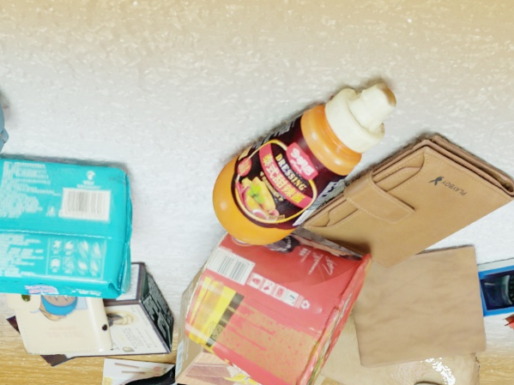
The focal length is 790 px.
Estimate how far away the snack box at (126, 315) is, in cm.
75.1
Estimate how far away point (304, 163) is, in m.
0.50
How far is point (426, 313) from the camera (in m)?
0.69
